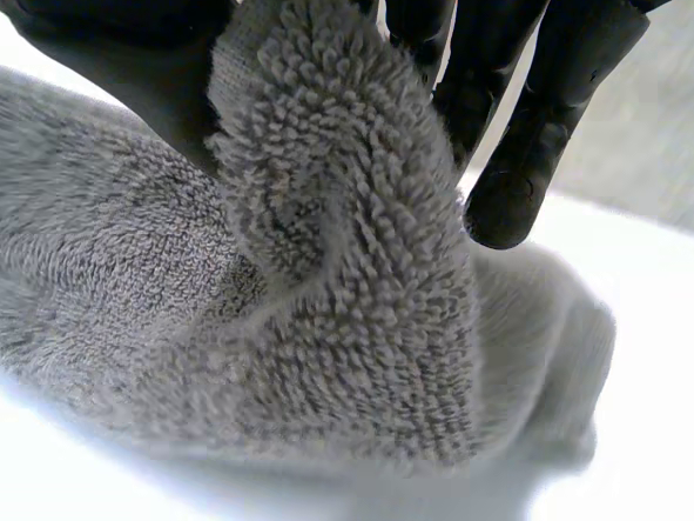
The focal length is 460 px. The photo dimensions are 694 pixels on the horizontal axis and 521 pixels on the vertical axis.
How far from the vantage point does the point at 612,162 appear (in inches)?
22.95

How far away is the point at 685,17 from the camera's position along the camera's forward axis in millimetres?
498

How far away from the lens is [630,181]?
581mm

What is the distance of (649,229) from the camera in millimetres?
545

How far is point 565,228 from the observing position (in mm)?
512

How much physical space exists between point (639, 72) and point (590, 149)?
102 mm

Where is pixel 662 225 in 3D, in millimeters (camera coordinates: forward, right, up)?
(572, 398, 44)

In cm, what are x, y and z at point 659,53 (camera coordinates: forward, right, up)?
(52.0, 36.2, 23.9)

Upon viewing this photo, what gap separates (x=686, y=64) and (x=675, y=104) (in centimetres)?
4.4

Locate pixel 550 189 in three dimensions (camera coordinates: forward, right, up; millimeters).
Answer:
(625, 278, 96)

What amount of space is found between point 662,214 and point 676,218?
0.016 metres

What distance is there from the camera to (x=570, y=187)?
615 mm

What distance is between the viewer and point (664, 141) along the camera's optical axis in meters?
0.549

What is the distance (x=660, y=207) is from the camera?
575 mm

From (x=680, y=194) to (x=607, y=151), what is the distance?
10.0 centimetres

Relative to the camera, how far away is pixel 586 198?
60.9cm
